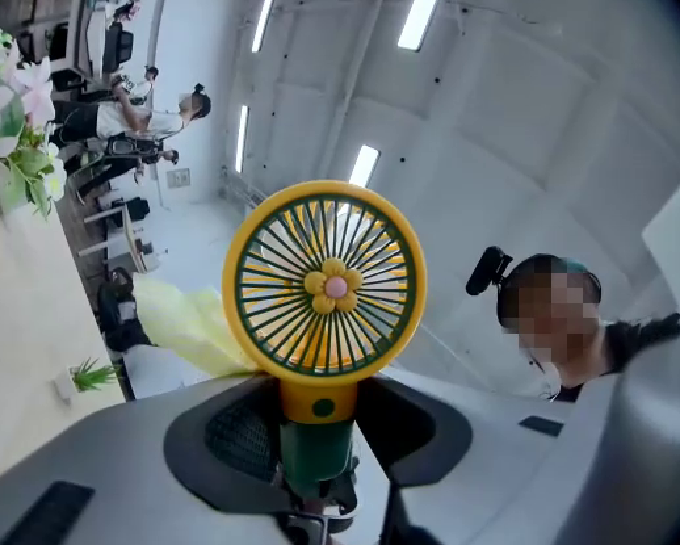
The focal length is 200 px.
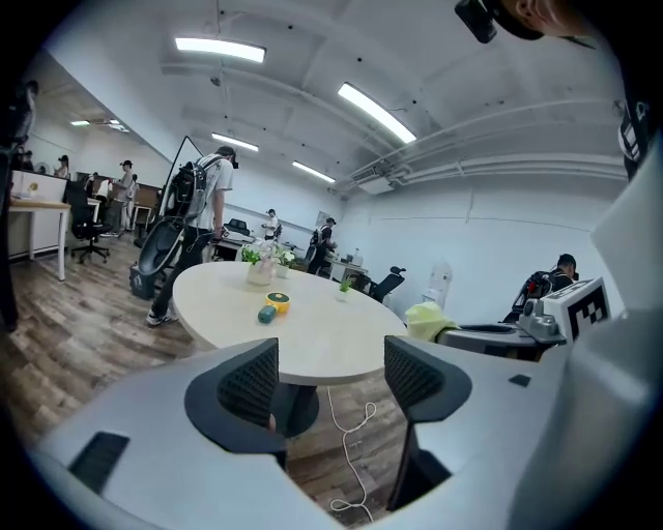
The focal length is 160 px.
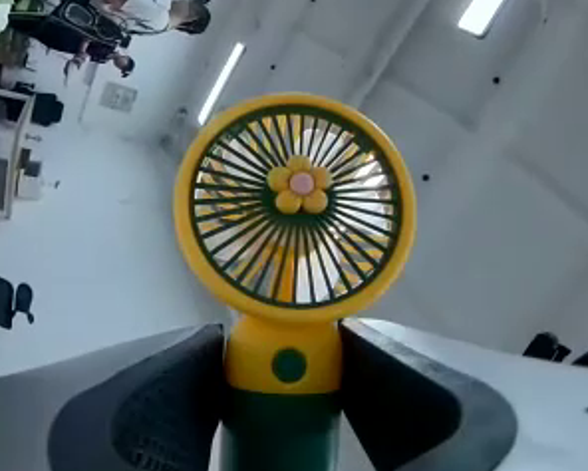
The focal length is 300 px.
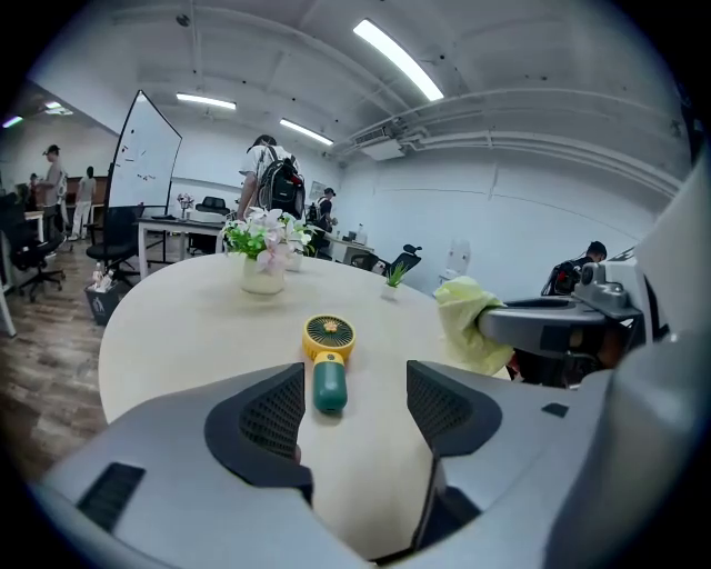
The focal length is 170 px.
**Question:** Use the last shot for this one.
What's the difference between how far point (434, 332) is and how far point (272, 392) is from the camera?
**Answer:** 1.2 feet

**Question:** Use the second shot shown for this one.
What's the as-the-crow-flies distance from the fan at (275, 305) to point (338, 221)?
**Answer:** 18.4 feet

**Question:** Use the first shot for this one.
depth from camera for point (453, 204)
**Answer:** 7.4 feet

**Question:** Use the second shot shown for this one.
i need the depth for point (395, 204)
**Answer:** 12.0 feet

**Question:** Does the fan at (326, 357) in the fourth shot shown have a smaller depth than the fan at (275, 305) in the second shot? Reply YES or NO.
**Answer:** YES

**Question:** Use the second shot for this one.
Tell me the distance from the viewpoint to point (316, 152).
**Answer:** 12.5 feet

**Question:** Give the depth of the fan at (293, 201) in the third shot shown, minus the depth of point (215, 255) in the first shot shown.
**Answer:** -10.4 feet

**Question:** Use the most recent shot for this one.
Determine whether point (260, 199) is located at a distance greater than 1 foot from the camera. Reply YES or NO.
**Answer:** YES

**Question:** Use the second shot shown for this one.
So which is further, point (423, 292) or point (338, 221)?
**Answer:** point (338, 221)

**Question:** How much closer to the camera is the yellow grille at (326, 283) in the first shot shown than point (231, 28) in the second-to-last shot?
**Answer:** 13.2 feet

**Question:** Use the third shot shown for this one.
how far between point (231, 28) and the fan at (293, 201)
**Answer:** 17.5 feet

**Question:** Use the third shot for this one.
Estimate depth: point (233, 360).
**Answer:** 0.3 feet

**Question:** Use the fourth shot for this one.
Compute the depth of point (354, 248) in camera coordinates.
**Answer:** 12.6 feet

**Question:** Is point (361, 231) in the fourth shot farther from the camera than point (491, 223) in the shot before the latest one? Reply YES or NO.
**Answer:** YES

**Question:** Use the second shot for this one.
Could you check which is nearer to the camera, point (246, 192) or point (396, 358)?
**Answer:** point (396, 358)

